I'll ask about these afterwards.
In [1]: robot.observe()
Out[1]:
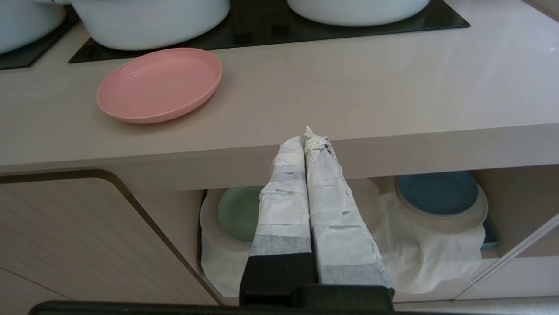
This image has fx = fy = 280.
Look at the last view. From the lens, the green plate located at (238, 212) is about 76.4 centimeters away.
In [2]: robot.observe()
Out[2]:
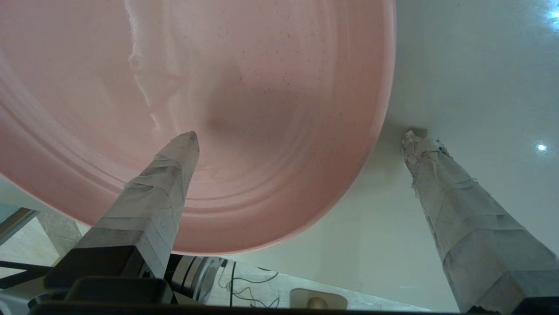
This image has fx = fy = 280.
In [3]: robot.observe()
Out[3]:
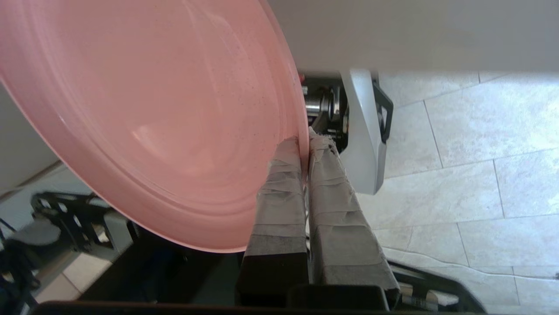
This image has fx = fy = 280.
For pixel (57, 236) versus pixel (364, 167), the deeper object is pixel (364, 167).
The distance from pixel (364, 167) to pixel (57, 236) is 89.7 centimeters.
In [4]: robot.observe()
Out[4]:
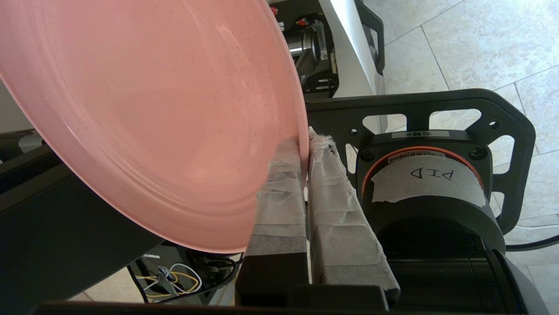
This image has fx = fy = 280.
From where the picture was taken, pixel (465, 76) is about 95.1 centimeters away.
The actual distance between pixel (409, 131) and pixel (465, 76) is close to 92.4 centimeters.
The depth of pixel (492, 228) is 16.7 centimeters.
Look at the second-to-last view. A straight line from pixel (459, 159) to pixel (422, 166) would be 13.9 centimeters long.
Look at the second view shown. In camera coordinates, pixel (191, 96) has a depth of 18.4 centimeters.
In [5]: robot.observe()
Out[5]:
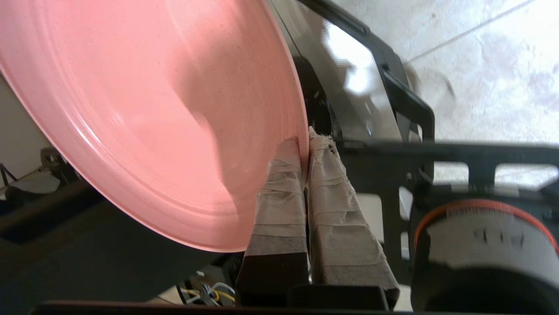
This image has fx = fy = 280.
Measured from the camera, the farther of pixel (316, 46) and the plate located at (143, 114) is pixel (316, 46).
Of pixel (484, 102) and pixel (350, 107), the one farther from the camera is pixel (484, 102).
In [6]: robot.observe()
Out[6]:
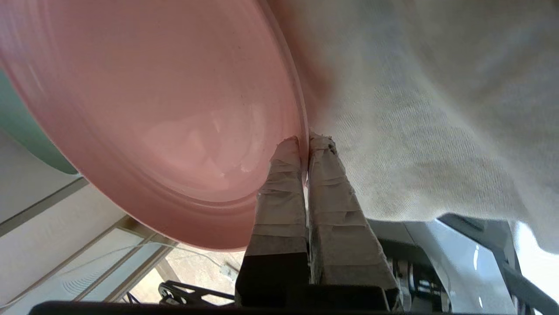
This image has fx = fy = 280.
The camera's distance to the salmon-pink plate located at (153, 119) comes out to 20.2 centimeters.
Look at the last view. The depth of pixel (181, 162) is 21.4 centimeters.
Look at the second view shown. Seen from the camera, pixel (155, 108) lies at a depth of 19.7 centimeters.
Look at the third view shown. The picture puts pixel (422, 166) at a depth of 119.4 centimeters.
